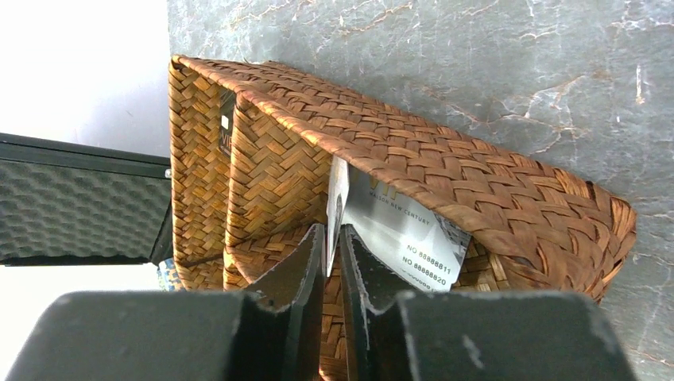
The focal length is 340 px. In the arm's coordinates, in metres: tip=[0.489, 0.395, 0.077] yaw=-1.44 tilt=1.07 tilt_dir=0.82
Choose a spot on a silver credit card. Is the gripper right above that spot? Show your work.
Silver credit card: pixel (397, 229)
Where the gripper would land: (382, 220)
Error right in the picture: about 0.010 m
Error up in the picture: about -0.003 m
Picture right, in the arm's axes = (cos(yaw), sin(yaw)) = (cos(-1.44), sin(-1.44)) = (0.130, -0.991)
Picture up, in the arm's axes = (-sin(yaw), cos(yaw)) = (0.991, 0.130)
Move = error right * picture right + error up * picture up = 0.010 * (0.130, -0.991) + (-0.003) * (0.991, 0.130) = (-0.002, -0.010) m
New position = tip + move = (0.489, 0.395) + (-0.002, -0.010) = (0.487, 0.385) m
Distance to move = sqrt((-0.002)^2 + (-0.010)^2) = 0.010 m
Lined up (within 0.02 m)? 0.010 < 0.02, so yes
